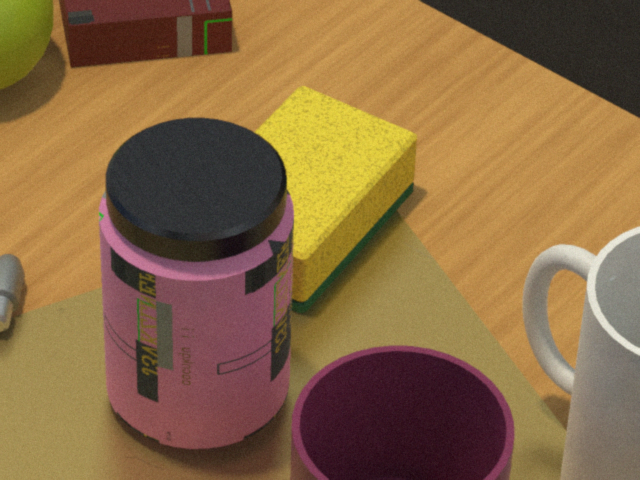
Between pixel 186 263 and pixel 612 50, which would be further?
pixel 612 50

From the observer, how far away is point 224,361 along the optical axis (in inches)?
40.56

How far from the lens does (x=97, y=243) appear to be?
3.794 ft

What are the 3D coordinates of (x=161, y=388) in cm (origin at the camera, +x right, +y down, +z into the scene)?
(-6.3, 5.9, 104.2)

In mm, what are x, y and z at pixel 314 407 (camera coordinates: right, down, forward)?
(-2, 64, 1002)

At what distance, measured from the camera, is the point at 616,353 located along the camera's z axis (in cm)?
97.1

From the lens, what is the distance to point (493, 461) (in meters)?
1.011

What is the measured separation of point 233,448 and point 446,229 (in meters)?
0.161

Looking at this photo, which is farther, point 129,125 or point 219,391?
point 129,125

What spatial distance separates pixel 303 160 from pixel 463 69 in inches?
5.31

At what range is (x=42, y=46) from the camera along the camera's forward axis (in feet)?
3.956

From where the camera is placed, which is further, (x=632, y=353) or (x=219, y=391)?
(x=219, y=391)

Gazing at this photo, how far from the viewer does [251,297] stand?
1.013 metres

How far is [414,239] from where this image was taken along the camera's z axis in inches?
45.80

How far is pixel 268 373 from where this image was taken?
3.453 ft

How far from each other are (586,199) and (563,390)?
0.472ft

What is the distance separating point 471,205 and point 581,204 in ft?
0.163
